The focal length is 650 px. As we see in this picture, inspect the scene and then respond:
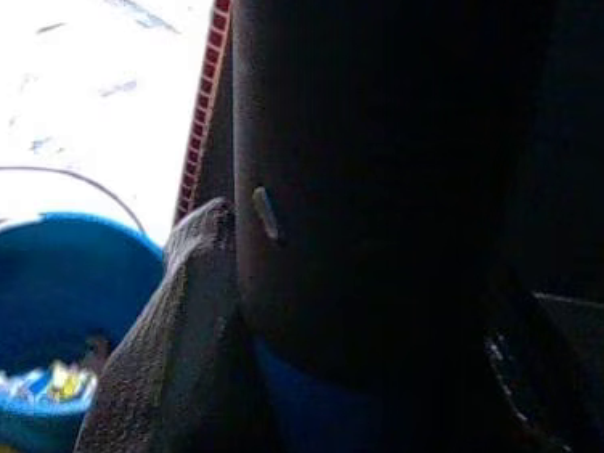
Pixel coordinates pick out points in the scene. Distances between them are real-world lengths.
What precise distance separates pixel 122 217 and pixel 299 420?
3.691ft

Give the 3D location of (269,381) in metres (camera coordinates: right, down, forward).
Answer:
(-0.003, 0.015, 0.064)

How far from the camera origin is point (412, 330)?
0.194 ft

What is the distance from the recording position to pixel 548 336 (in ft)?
0.215

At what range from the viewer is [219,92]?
2.238ft

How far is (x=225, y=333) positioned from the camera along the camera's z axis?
62mm

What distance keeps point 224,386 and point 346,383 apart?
11mm

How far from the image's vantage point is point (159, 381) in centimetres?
5.9

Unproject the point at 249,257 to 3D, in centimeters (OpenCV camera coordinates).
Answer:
(-0.5, 0.3, 6.1)

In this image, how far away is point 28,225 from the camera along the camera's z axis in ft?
2.581

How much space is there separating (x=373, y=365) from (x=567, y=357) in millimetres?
19

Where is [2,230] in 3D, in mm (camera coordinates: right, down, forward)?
(-365, 5, 781)

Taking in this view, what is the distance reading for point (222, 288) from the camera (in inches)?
2.60

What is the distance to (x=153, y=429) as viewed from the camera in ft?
0.186

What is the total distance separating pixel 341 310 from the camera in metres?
0.058
